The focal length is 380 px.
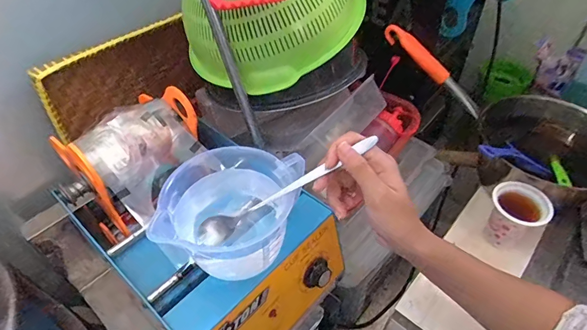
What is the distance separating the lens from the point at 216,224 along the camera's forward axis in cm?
33.9

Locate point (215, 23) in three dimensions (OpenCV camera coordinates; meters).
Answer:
(-0.083, -0.151, 0.404)

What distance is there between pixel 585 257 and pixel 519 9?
545 mm

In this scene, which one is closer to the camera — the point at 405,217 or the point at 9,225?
the point at 405,217

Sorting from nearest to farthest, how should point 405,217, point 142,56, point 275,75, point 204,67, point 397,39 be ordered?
point 405,217 < point 275,75 < point 204,67 < point 397,39 < point 142,56

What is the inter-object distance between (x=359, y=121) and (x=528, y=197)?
0.253 meters

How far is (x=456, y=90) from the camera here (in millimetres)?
586

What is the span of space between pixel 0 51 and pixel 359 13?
22.19 inches

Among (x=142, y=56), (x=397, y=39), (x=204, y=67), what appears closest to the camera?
(x=204, y=67)

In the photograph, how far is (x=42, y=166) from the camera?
670mm

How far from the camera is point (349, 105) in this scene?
1.911 ft

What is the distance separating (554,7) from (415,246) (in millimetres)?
698

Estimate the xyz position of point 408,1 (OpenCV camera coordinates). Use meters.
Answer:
(0.169, -0.240, 0.557)

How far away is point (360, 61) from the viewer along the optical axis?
535 mm

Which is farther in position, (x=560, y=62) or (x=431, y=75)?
(x=560, y=62)

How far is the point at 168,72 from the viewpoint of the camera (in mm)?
701

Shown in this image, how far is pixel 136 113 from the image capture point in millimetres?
482

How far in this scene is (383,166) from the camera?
12.81 inches

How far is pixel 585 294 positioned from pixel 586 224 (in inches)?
3.93

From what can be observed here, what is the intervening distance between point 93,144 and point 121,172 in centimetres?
4.6

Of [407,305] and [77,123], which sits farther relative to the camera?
[77,123]

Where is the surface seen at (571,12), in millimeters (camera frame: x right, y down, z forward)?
(550, -303, 752)

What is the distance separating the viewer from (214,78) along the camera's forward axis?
19.55 inches
